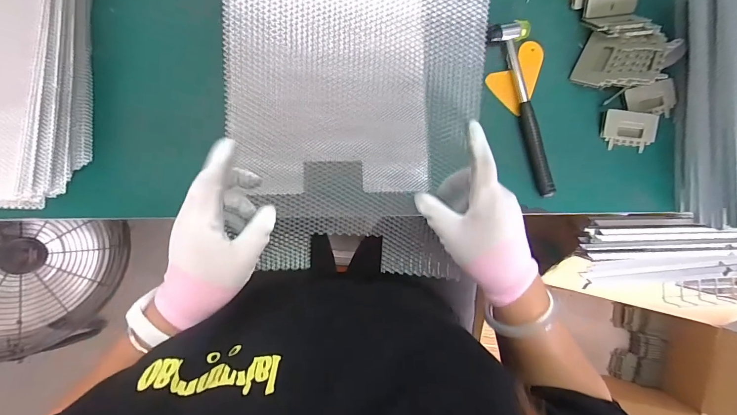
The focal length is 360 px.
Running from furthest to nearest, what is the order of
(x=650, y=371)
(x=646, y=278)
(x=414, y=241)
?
(x=650, y=371), (x=646, y=278), (x=414, y=241)

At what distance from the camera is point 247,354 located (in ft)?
0.927

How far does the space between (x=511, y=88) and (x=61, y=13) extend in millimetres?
531

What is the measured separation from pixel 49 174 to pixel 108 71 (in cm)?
14.7

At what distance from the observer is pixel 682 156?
0.521m

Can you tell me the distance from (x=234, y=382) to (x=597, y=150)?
55.8 centimetres

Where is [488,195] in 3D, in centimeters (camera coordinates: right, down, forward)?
(11.2, -1.2, 33.2)

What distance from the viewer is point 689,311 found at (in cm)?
100.1

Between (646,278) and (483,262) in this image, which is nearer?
(483,262)

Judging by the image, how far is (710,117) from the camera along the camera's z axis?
1.591ft

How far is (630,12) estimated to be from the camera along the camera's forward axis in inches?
19.82

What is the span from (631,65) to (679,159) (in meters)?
0.160

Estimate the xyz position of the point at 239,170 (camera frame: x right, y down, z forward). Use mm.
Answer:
(-124, -36, 346)

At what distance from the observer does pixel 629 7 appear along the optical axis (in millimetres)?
499

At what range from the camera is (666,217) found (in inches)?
22.21

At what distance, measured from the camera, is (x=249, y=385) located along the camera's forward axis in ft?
0.847

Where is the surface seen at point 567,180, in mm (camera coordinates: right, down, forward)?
(318, -43, 564)

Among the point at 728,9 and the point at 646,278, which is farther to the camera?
the point at 646,278

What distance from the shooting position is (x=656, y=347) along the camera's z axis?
105.2 cm

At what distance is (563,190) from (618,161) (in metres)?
0.084

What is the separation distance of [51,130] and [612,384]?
131.0cm

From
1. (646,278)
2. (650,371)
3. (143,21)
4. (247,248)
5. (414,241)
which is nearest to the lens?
(247,248)

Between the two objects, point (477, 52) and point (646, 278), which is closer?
point (477, 52)
